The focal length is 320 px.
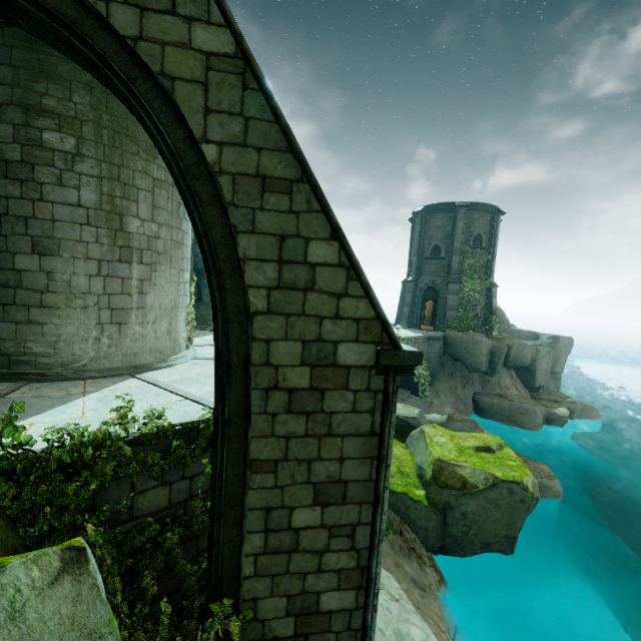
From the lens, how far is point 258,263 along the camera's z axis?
363 centimetres

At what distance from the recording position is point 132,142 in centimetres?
792

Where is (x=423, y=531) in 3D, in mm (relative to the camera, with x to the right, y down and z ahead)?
(2785, 5720, 8695)

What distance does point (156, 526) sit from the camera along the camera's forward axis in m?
4.86

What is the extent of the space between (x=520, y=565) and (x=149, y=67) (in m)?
15.4

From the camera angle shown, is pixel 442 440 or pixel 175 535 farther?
pixel 442 440

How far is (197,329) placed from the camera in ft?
55.7

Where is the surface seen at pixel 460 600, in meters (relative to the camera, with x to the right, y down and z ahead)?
(3.99, 8.00, 9.16)

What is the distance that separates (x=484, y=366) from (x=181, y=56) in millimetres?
23054

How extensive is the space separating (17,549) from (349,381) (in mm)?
4060

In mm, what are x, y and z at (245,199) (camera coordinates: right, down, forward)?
(-823, -1332, 3537)

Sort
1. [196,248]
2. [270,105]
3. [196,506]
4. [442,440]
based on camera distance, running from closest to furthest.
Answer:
[270,105], [196,506], [442,440], [196,248]

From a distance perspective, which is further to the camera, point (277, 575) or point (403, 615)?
point (403, 615)

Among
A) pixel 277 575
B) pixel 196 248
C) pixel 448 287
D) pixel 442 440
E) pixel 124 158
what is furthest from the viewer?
pixel 448 287

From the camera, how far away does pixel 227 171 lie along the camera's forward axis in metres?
3.48

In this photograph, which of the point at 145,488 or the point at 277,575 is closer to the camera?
the point at 277,575

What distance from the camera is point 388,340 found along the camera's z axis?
398 centimetres

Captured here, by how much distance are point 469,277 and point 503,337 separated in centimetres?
499

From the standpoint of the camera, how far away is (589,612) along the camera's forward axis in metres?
9.27

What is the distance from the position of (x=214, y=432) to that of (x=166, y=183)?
25.3 feet

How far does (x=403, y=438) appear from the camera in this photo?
39.4 ft

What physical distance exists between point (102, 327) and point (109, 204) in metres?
2.96

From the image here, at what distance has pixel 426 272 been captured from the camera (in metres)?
25.6
